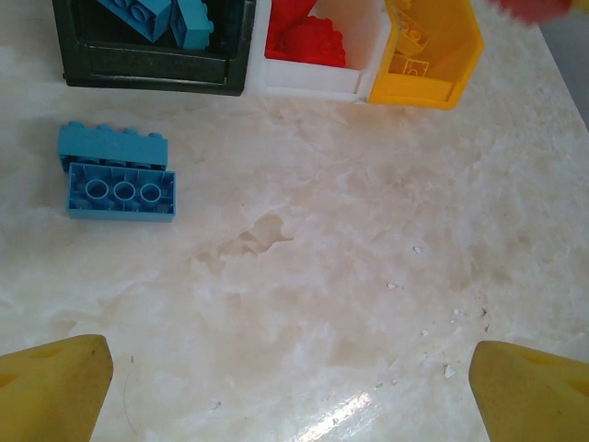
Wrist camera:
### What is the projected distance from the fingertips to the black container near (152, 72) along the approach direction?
In the pointing direction, the distance still to close between the jaws and the black container near (152, 72) is 197mm.

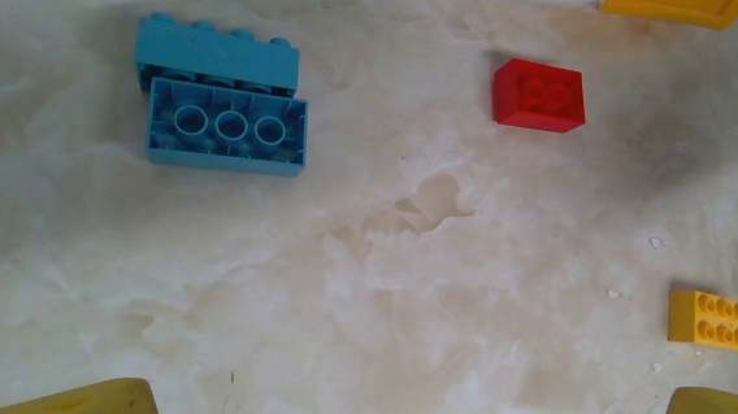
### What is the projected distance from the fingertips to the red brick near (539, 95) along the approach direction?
In the pointing direction, the distance still to close between the jaws and the red brick near (539, 95) is 218mm.

